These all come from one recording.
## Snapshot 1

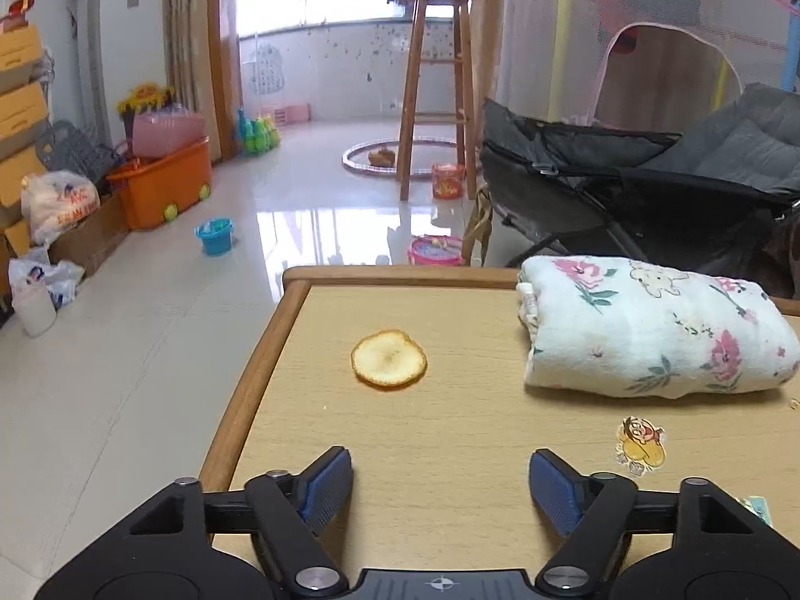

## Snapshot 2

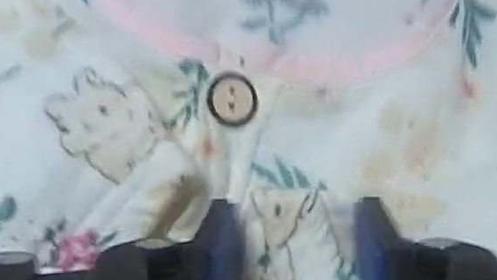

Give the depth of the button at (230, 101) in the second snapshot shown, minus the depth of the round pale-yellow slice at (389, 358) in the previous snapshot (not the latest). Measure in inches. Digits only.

-2.5

